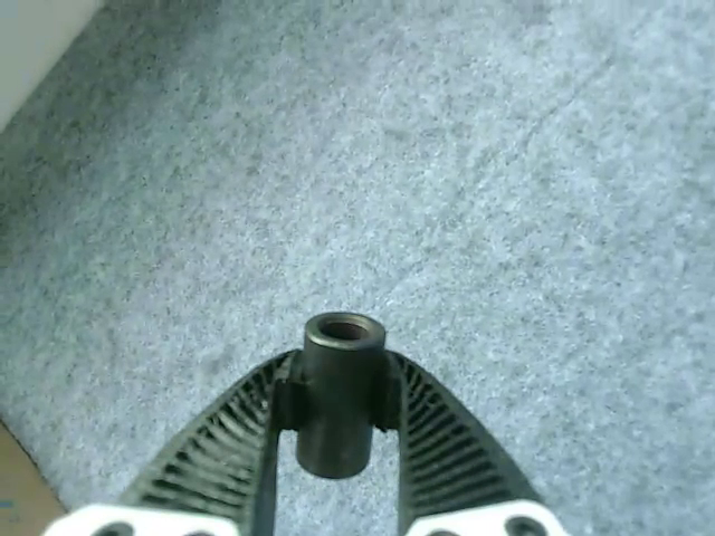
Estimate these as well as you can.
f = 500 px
<question>Estimate how far point (x=546, y=310) lies from the sleeve at (x=339, y=419) in the physical scene.
Options: 3.7 inches | 6.7 inches</question>
<answer>3.7 inches</answer>
<question>If I'm looking through this camera, how far away is the sleeve at (x=339, y=419)?
Options: 4.5 inches | 7.9 inches</question>
<answer>4.5 inches</answer>
<question>Estimate the real-world distance between point (x=156, y=325) and point (x=316, y=125).
Options: 7.2 inches | 10.7 inches | 4.8 inches</question>
<answer>4.8 inches</answer>
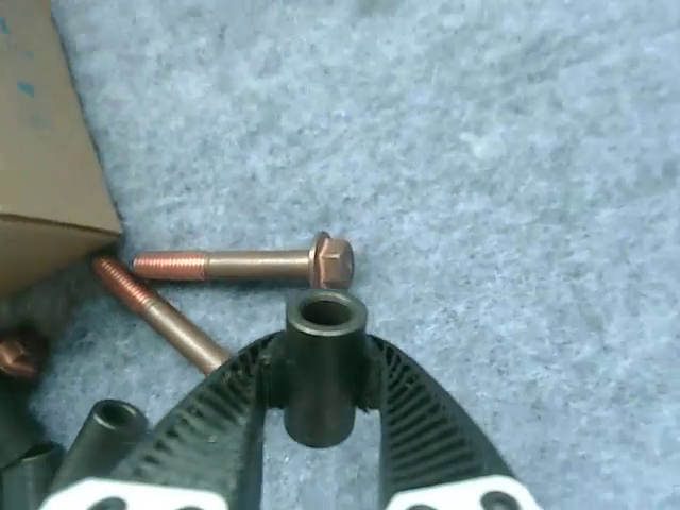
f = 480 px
<question>Estimate how far point (x=198, y=52) lies from the black sleeve at (x=321, y=392) in the physical scene.
Options: 9.8 inches | 4.9 inches</question>
<answer>4.9 inches</answer>
<question>If I'm looking through this camera, how far away is the black sleeve at (x=321, y=392)?
Options: 4.3 inches | 9.4 inches</question>
<answer>4.3 inches</answer>
<question>Estimate the real-world distance between point (x=545, y=262) and point (x=312, y=300).
Options: 20.5 inches | 10.7 inches | 2.9 inches | 5.5 inches</question>
<answer>2.9 inches</answer>
